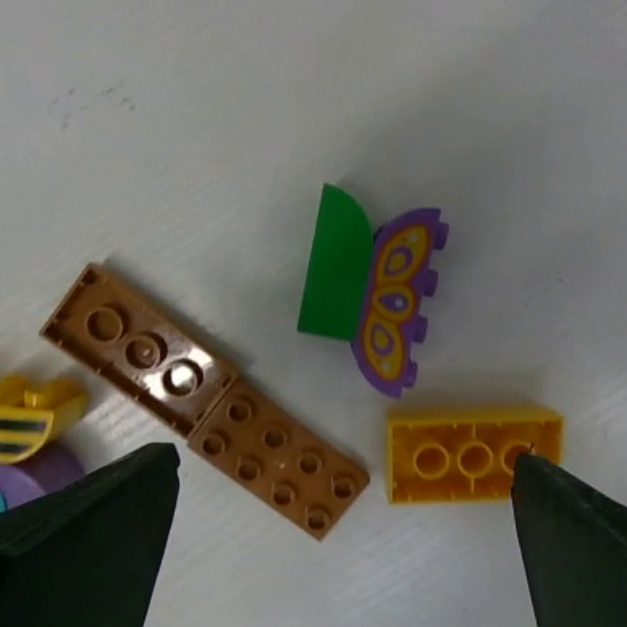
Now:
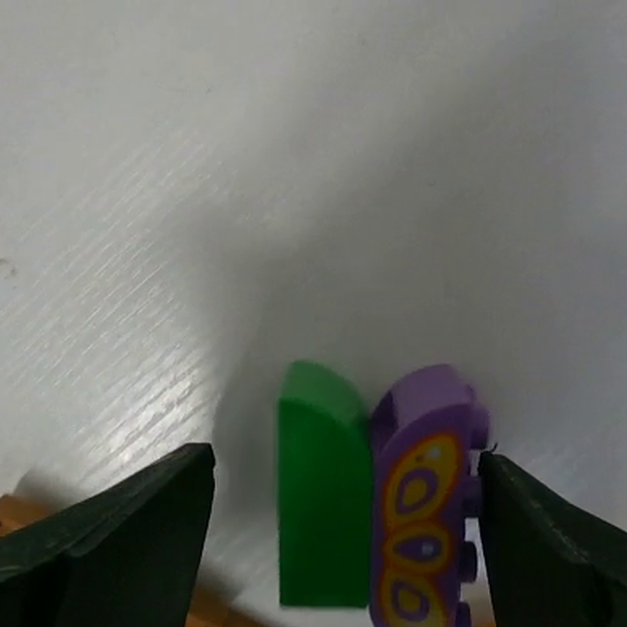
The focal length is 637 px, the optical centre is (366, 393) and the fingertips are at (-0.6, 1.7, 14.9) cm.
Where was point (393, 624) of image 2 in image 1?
[368, 354]
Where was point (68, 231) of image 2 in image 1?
[174, 87]
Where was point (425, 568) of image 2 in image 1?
[395, 317]
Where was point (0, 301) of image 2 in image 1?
[119, 128]
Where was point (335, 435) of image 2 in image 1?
[357, 225]
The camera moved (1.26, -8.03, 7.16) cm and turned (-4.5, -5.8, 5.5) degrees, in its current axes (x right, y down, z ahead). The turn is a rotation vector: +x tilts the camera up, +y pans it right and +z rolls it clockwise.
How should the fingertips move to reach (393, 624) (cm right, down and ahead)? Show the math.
Match in image 1: (368, 354)
Lens distortion: small
Without the rotation = (368, 354) rotated by (4.5, 5.8, -5.5) degrees = (427, 300)
Shift in y = 300 - 624 = -324 px
Pixels from centre = 300 - 393 = -93 px
Depth = (focal length * move down - pixels from centre * move ahead) / shift = (637 * (-8.03) - (-93) * 7.16) / (-324) = (-5115.11 - (-665.88)) / (-324) = -4449.23 / (-324) = 13.7 cm
Right of the camera = (x - centre x) * depth / focal length = (393 - 366) * 13.7 / 637 = 0.6 cm
Down from the camera = (y - centre y) * depth / focal length = (624 - 393) * 13.7 / 637 = 5.0 cm
Offset = (right, down, depth) - fingertips = (0.6, 5.0, 13.7) - (-0.6, 1.7, 14.9) = (1.2, 3.3, -1.2) cm
Would the fingertips close on that exact spot? maybe
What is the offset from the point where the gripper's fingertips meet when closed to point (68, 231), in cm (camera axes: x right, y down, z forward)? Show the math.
Match in image 1: (174, 87)
Lens distortion: small
Without the rotation = (174, 87) rotated by (4.5, 5.8, -5.5) degrees = (205, 50)
Shift in y = 50 - 231 = -181 px
Pixels from centre = 50 - 393 = -343 px
Depth = (focal length * move down - pixels from centre * move ahead) / shift = (637 * (-8.03) - (-343) * 7.16) / (-181) = (-5115.11 - (-2455.88)) / (-181) = -2659.23 / (-181) = 14.7 cm
Right of the camera = (x - centre x) * depth / focal length = (68 - 366) * 14.7 / 637 = -6.9 cm
Down from the camera = (y - centre y) * depth / focal length = (231 - 393) * 14.7 / 637 = -3.7 cm
Offset = (right, down, depth) - fingertips = (-6.9, -3.7, 14.7) - (-0.6, 1.7, 14.9) = (-6.3, -5.4, -0.2) cm
Would the fingertips close on that exact spot? no
